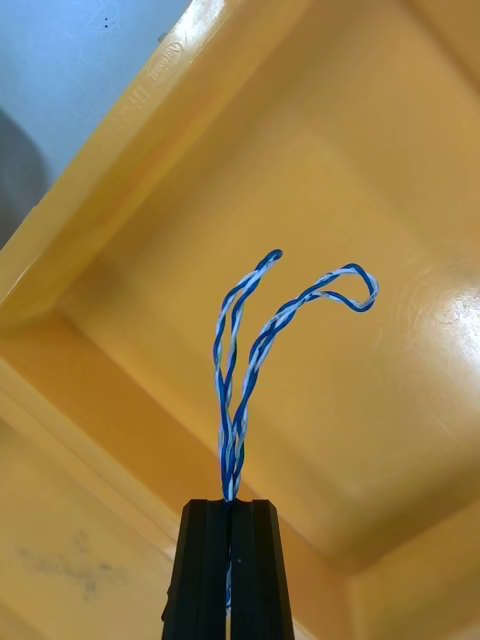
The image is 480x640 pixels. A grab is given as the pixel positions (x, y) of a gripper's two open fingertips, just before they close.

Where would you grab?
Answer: [[203, 392], [269, 411]]

